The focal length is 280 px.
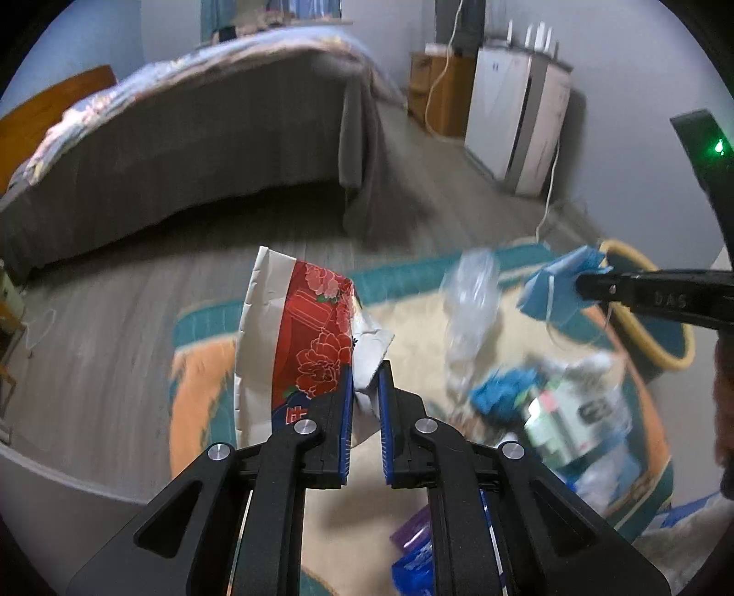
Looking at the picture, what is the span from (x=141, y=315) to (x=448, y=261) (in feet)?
2.361

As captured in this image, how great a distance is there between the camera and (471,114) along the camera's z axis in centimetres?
100.7

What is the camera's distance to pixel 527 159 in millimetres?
842

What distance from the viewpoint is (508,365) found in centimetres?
25.3

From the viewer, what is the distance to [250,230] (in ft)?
2.476

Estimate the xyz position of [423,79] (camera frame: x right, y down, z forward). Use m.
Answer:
(0.316, -1.262, 1.206)

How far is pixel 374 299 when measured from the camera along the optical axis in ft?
0.953

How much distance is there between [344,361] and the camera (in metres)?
0.114

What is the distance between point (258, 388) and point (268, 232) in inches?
28.30

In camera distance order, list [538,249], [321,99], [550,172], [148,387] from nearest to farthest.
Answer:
[538,249], [148,387], [321,99], [550,172]

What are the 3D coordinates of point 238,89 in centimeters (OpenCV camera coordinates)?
(-29.6, -48.6, 45.6)

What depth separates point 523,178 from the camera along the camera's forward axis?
90.8cm

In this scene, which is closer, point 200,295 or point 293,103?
point 293,103

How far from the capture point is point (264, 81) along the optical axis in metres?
0.456

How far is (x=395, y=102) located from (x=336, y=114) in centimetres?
19.3

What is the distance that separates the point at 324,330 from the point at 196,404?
0.189 metres

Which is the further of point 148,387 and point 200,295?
point 200,295

